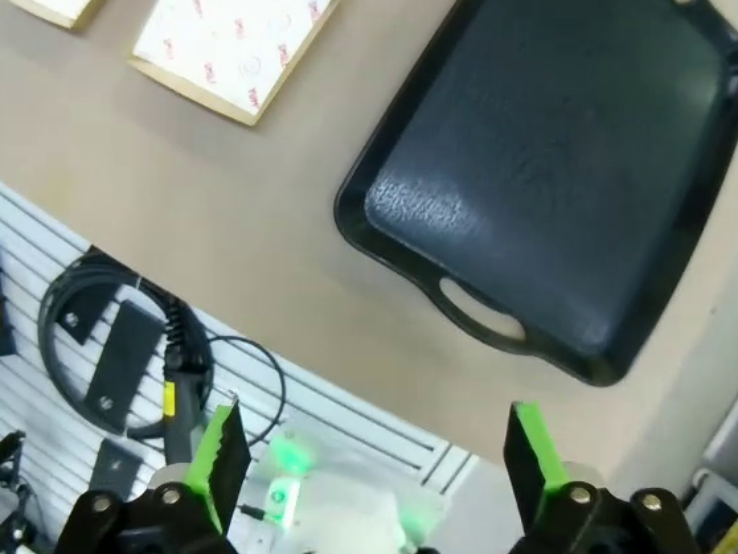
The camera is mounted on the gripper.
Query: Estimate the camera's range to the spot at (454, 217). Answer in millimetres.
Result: 367 mm
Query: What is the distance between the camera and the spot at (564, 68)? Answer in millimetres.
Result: 355 mm
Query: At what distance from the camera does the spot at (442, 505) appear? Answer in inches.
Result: 22.2 in
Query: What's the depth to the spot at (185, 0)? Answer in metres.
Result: 0.322 m
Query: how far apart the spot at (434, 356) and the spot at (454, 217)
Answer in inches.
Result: 4.5 in
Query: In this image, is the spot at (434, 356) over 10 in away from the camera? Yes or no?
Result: Yes
